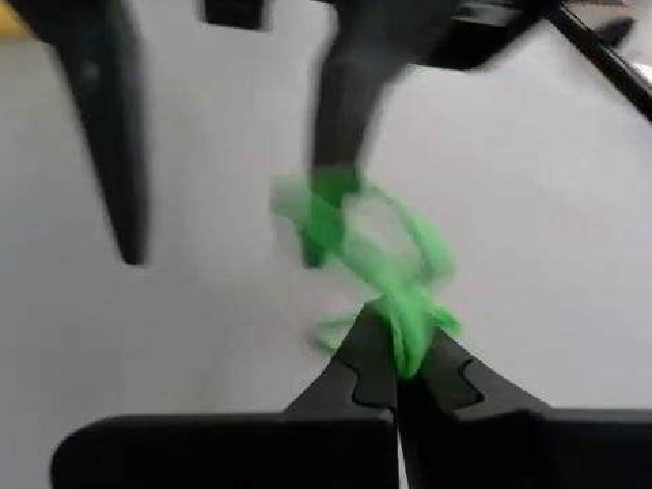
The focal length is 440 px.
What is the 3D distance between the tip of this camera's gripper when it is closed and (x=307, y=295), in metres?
0.143

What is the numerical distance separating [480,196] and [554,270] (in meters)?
0.075

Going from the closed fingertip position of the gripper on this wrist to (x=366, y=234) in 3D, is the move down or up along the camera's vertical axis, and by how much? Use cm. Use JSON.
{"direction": "up", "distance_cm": 2.6}

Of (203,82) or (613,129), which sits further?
(613,129)

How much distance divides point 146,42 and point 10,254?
0.699 ft

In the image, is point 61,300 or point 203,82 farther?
point 203,82

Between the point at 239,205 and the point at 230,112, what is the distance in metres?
0.091

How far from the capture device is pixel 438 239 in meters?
0.293

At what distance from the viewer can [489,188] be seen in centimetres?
33.6

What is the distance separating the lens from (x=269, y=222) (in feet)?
0.905

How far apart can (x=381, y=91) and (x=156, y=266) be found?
168 millimetres

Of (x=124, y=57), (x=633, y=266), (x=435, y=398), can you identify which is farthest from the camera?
(x=633, y=266)

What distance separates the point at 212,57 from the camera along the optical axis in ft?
1.207

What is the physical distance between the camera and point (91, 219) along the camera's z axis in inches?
9.94

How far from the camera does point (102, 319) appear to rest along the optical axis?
0.219m

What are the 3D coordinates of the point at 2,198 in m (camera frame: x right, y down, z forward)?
(-0.177, -0.025, 0.250)

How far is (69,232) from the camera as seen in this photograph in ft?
0.804

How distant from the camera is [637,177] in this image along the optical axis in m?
0.384

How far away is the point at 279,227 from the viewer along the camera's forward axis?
27.4cm

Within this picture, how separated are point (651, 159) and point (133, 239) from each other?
0.470m

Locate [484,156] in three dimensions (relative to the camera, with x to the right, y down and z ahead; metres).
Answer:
(0.130, -0.072, 0.358)

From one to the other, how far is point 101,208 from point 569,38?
567mm

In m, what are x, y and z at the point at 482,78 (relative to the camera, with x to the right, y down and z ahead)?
(0.157, -0.167, 0.436)

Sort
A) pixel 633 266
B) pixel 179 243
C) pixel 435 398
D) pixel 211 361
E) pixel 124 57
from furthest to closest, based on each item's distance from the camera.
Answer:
pixel 633 266, pixel 179 243, pixel 211 361, pixel 124 57, pixel 435 398

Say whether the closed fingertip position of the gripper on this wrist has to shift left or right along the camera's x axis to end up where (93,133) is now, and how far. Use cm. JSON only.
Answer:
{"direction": "left", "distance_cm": 7.3}

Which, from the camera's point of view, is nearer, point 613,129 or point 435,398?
point 435,398

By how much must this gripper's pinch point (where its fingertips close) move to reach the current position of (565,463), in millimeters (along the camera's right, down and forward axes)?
(4, -1, -73)
